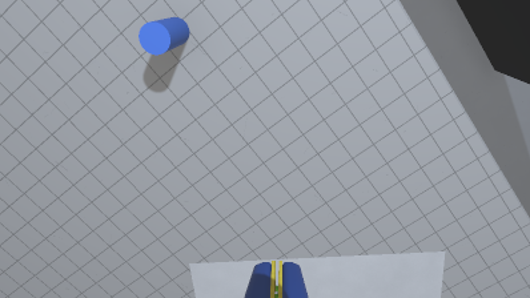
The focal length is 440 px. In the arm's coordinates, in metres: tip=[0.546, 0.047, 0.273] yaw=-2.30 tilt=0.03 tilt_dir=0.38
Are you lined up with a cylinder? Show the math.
Cylinder: at (163, 35)
Going straight down, the gripper lands at: (289, 83)
Gap right in the image ≈ -0.085 m
Gap up in the image ≈ 0.044 m
Image right, in the arm's axes = (cos(yaw), sin(yaw)) = (cos(-2.30), sin(-2.30)) = (-0.666, -0.746)
Image up, in the arm's axes = (-sin(yaw), cos(yaw)) = (0.746, -0.666)
Move = gap right · image right + gap up · image up = -0.085 · (-0.666, -0.746) + 0.044 · (0.746, -0.666) = (0.089, 0.034) m
Target = tip + move = (0.546, 0.047) + (0.089, 0.034) = (0.635, 0.081) m
Length of the move = √(0.089² + 0.034²) = 0.095 m
Lined up (within 0.02 m)? 0.095 ≥ 0.02, so no
